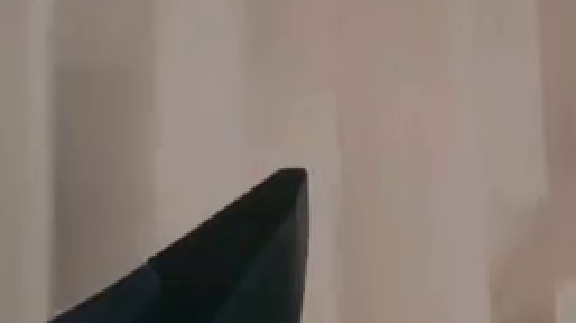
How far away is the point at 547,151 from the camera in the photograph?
0.437 metres

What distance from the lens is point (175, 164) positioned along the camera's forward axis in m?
0.364

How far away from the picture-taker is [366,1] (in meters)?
0.399

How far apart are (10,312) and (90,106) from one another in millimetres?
100

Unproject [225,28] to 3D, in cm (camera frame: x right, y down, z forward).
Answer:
(-3.1, -6.9, 37.3)

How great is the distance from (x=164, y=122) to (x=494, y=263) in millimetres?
206

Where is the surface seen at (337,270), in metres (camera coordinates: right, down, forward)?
(0.027, 0.056, 0.389)

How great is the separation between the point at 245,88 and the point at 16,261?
0.446ft

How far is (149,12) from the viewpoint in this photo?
361 mm

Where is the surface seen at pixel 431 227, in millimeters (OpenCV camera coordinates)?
(82, 37, 409)

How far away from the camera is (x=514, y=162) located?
0.429 metres

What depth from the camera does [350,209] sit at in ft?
1.289

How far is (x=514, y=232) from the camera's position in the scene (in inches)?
16.80

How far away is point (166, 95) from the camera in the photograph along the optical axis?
0.363 m

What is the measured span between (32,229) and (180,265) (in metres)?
0.239

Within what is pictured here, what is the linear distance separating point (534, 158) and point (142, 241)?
235 mm

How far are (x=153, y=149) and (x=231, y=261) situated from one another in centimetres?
28.8

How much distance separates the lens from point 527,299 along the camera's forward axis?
428mm
